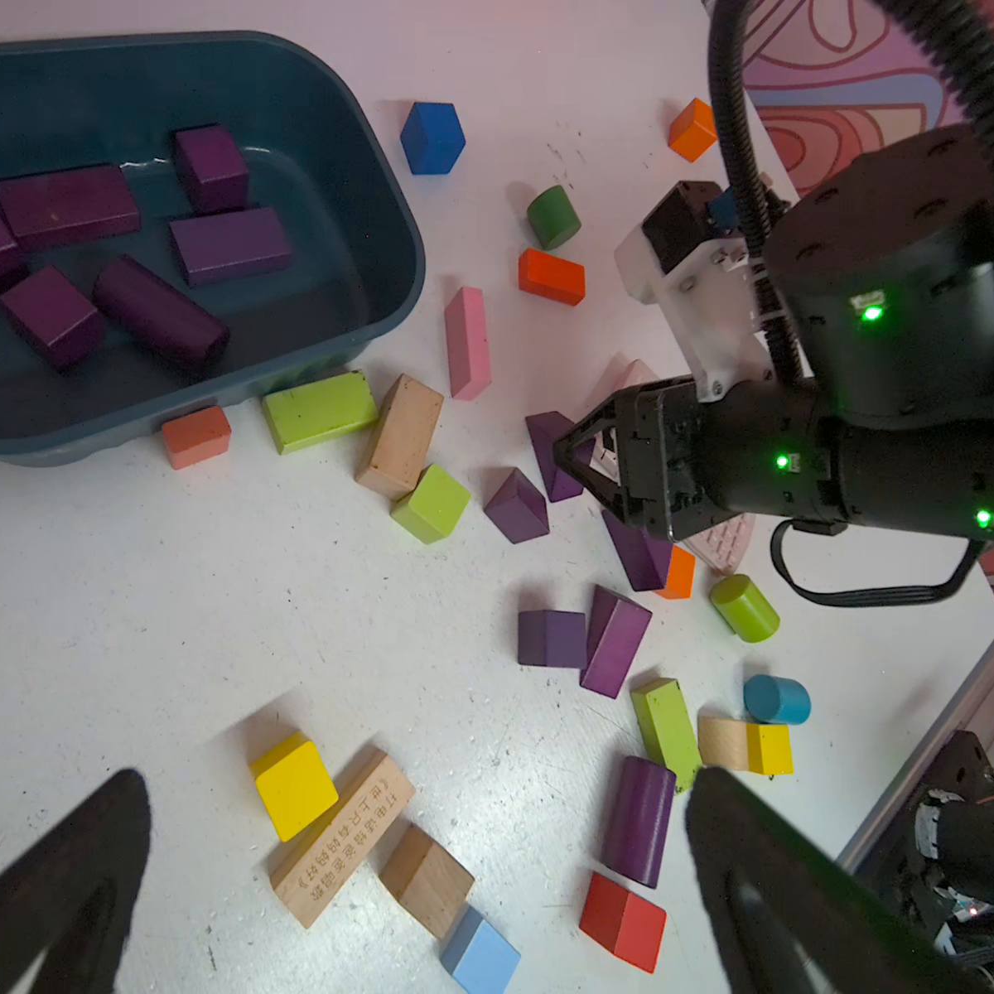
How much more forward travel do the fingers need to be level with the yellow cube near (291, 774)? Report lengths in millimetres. 106 millimetres
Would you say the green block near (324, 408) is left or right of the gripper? left
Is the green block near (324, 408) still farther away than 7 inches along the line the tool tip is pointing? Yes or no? yes
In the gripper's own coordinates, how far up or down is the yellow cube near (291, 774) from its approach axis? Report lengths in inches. down 5.2 inches
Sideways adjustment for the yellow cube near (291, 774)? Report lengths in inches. left 2.2 inches
